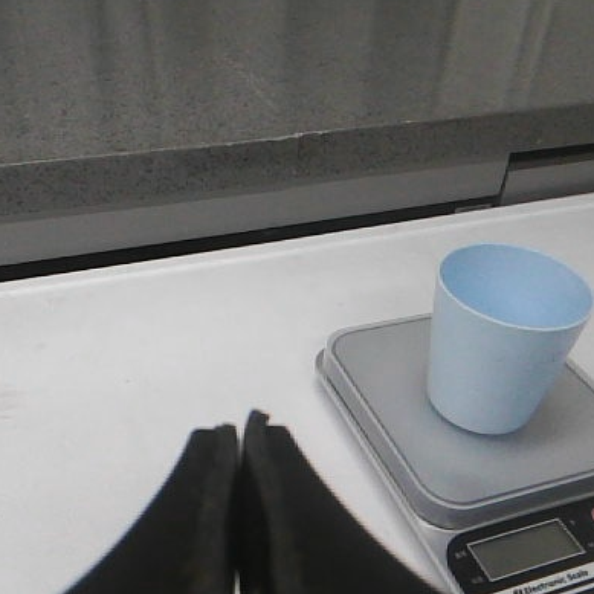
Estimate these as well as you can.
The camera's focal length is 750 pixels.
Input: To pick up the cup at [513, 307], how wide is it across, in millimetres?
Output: About 68 millimeters across.
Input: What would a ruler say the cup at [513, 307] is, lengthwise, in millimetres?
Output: 103 millimeters end to end.
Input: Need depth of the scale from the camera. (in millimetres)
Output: That's 381 millimeters.
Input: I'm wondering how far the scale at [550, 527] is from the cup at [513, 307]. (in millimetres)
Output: Estimated: 117 millimeters.
